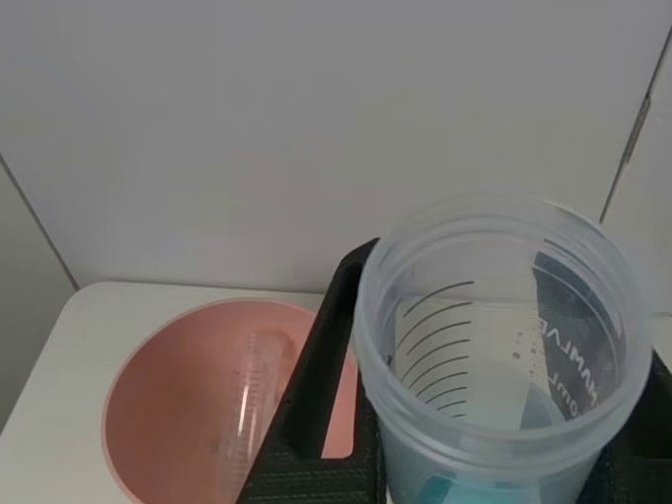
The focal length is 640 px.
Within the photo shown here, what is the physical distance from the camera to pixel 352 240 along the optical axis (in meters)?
0.463

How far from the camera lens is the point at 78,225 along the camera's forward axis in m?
0.485

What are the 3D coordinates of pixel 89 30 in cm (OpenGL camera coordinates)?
(-12.9, 11.7, -36.0)

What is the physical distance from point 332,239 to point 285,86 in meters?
0.129

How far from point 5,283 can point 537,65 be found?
452 mm

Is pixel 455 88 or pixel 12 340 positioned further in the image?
pixel 12 340

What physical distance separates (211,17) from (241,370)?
22.2 cm

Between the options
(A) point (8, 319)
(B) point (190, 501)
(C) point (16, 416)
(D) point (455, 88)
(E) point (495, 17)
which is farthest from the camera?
(A) point (8, 319)

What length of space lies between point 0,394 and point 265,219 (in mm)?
442

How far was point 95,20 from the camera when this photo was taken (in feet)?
1.162

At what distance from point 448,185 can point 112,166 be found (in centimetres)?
21.8

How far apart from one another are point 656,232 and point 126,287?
16.14 inches

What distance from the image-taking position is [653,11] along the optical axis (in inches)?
12.07

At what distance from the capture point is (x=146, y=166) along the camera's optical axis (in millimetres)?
430

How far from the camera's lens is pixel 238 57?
1.178 feet

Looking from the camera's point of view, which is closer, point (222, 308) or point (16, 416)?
point (222, 308)

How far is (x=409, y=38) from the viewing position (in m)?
0.337

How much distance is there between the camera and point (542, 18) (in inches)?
12.52

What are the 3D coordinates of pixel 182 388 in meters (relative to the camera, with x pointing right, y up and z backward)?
(-0.099, -0.090, -0.428)

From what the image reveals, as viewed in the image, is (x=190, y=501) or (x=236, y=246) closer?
(x=190, y=501)

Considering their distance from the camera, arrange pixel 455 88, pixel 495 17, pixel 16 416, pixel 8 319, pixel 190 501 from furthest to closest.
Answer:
pixel 8 319 > pixel 16 416 > pixel 190 501 > pixel 455 88 > pixel 495 17

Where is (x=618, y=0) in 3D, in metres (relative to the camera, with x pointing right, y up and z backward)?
(0.140, 0.125, -0.305)

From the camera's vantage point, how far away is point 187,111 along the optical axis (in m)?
0.392
